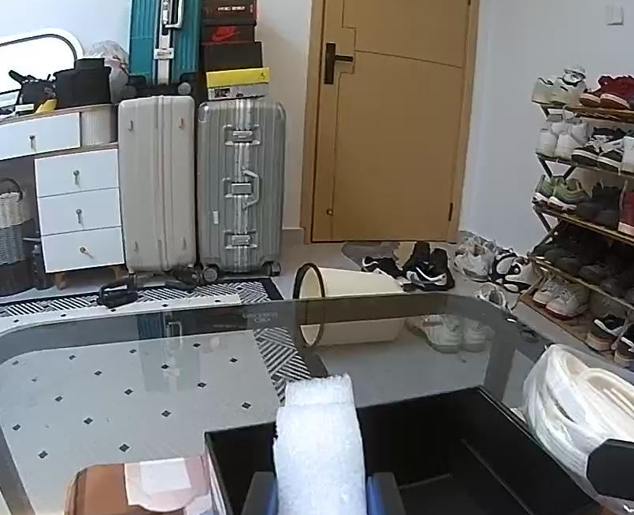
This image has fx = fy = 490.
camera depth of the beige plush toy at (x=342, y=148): not in frame
sensor-to-spot at (x=492, y=322) distance: 617 mm
white foam block pixel: (x=320, y=493)
open black box pixel: (x=454, y=461)
sensor-to-spot at (x=437, y=348) distance: 533 mm
